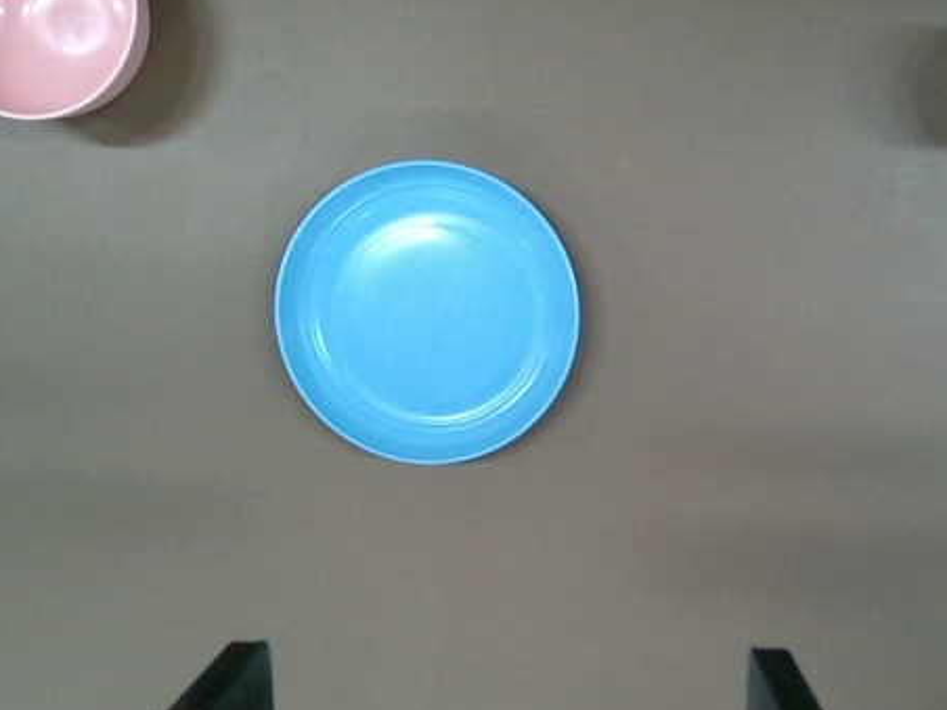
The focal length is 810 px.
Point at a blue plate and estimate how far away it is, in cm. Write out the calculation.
Pixel: (428, 296)
Edge pixels: (275, 312), (579, 312)
Span in pixels = 579 - 275 = 304 px
Actual span ~ 19.8 cm
Depth = focal length * actual span / span in pixels = 810 * 19.8 / 304 = 52.8 cm
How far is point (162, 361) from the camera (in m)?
0.553
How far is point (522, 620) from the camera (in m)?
0.581
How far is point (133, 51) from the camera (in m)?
0.477
